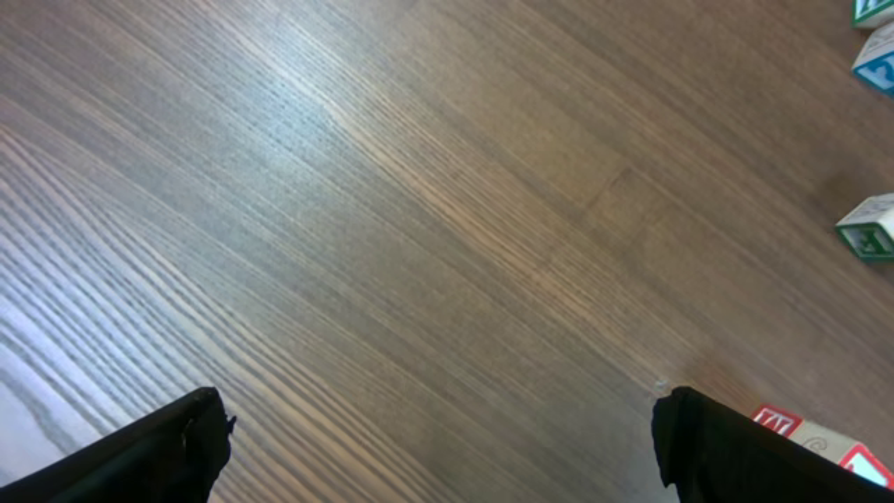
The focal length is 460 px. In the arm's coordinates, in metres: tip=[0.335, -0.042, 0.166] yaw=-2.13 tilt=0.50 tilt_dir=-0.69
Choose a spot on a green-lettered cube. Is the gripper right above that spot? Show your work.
Green-lettered cube: pixel (863, 228)
Going straight down, the gripper lands at: (426, 320)
Offset right in the image ≈ 0.268 m
Offset up in the image ≈ 0.059 m
Image right, in the arm's axes = (cos(yaw), sin(yaw)) = (cos(-2.13), sin(-2.13)) = (-0.531, -0.848)
Image up, in the arm's axes = (-sin(yaw), cos(yaw)) = (0.848, -0.531)
Move = offset right × image right + offset up × image up = 0.268 × (-0.531, -0.848) + 0.059 × (0.848, -0.531) = (-0.092, -0.259) m
Target = tip + move = (0.335, -0.042) + (-0.092, -0.259) = (0.243, -0.301) m
Distance to move = √((-0.092)² + (-0.259)²) = 0.275 m
Lined up (within 0.02 m)? 0.275 ≥ 0.02, so no
